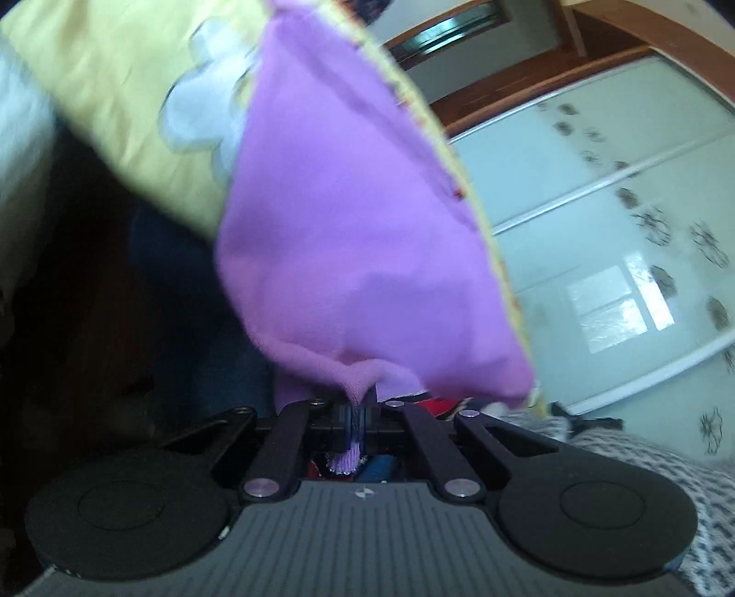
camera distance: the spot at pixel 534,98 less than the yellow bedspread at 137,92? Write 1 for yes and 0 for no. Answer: 0
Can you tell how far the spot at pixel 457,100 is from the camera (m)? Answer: 2.490 metres.
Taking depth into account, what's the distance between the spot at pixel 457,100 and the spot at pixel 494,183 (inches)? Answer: 65.0 inches.
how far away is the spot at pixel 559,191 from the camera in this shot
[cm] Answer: 116.2 centimetres.
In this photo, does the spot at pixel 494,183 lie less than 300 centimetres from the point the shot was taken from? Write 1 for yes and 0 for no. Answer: 1
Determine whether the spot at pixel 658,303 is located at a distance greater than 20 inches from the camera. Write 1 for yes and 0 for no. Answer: 1
